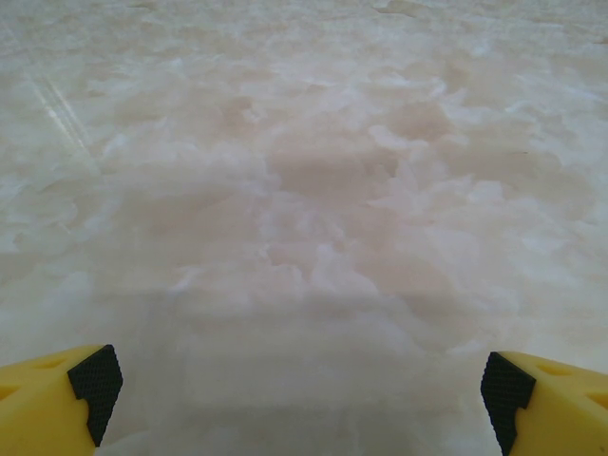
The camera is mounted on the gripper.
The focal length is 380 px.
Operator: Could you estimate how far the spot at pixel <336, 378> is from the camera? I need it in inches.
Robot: roughly 5.5 in
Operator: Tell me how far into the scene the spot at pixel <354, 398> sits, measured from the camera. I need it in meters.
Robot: roughly 0.135 m
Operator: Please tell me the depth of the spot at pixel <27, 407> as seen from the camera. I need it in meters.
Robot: roughly 0.064 m
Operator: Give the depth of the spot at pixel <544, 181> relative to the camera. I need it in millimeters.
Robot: roughly 193 mm
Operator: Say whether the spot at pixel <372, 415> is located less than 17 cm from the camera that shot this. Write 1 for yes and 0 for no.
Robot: 1
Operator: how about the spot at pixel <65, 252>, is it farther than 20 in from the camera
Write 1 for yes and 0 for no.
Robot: 0
